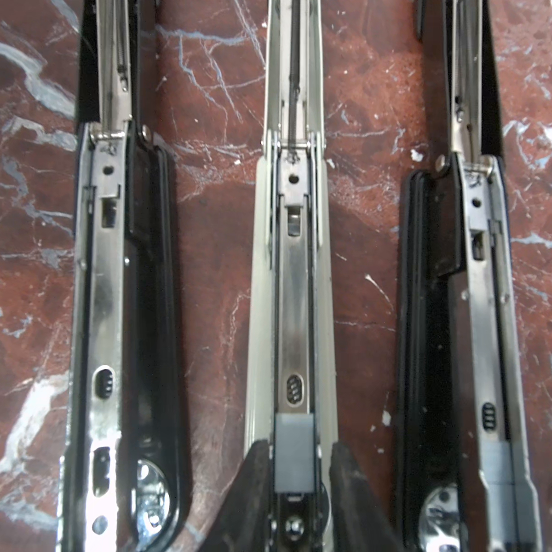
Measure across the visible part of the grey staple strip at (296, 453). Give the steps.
Actual size ~ 1.1 cm
Opposite edges: (275, 453), (314, 453)
Size in pixels = 314 - 275 = 39 px
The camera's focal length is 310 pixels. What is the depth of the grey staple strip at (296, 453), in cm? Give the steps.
Depth = focal length * actual size / size in pixels = 310 * 1.1 / 39 = 8.7 cm
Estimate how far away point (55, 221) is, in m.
0.138
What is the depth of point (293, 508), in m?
0.085
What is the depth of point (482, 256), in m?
0.111
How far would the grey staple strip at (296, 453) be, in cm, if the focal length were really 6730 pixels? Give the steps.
Depth = focal length * actual size / size in pixels = 6730 * 1.1 / 39 = 189.8 cm
